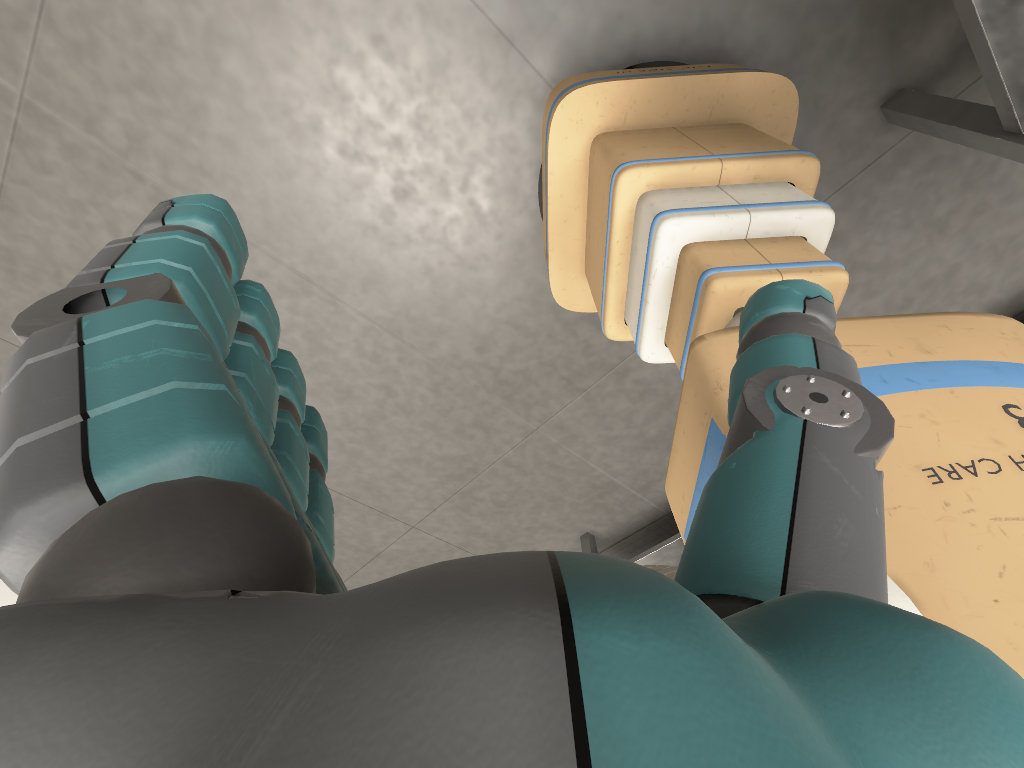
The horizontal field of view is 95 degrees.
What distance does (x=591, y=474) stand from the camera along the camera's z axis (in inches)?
75.20

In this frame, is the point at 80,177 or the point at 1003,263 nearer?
the point at 80,177

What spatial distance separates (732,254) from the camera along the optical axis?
0.645 metres

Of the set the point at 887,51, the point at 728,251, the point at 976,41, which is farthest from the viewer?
the point at 887,51

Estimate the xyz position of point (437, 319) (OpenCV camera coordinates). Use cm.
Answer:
(-22.8, -19.7, 144.5)

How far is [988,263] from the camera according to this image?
1.367 meters

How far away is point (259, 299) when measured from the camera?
0.506 feet

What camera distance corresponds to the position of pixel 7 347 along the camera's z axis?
1475mm

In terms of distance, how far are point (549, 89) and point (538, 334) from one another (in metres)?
0.659

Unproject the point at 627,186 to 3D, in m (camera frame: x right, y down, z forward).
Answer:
(0.185, -0.316, 0.755)

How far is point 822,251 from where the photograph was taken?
2.277 feet

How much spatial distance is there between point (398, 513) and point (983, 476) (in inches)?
77.66

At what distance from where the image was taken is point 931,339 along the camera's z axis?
0.417m

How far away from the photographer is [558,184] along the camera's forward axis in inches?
39.93

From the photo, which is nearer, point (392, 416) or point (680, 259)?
point (680, 259)

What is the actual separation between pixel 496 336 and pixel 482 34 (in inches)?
30.13

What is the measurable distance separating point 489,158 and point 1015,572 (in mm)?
1163

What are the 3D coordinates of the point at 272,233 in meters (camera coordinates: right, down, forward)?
(-0.643, -0.404, 1.268)

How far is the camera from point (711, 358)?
17.53 inches

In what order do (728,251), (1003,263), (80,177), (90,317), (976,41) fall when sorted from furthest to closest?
1. (1003,263)
2. (80,177)
3. (976,41)
4. (728,251)
5. (90,317)

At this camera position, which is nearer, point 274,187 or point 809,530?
point 809,530

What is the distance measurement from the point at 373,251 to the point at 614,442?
1.089 meters

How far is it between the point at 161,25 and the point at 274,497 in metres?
1.391
